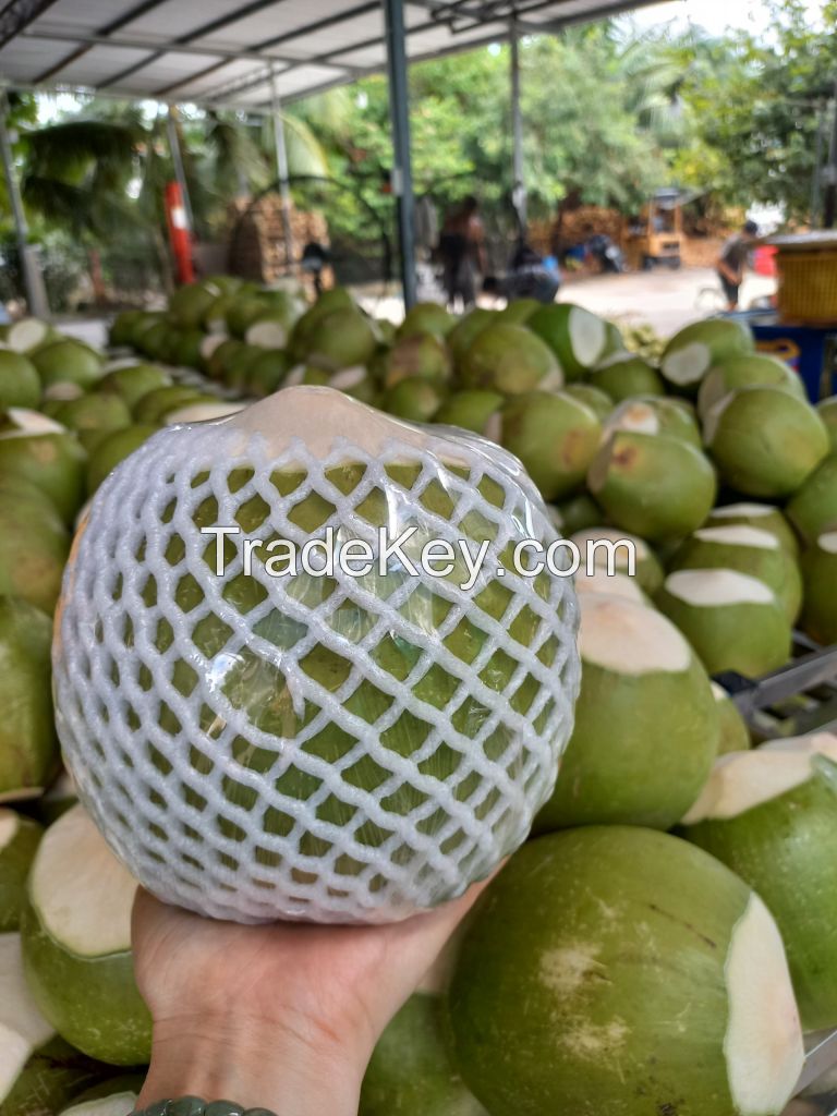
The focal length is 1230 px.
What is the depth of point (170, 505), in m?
0.423
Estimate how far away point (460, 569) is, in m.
0.410
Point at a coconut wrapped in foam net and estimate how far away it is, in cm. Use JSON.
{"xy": [313, 664], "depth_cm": 39.9}
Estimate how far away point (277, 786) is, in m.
0.402
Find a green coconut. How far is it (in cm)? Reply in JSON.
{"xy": [85, 944], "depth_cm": 49.4}
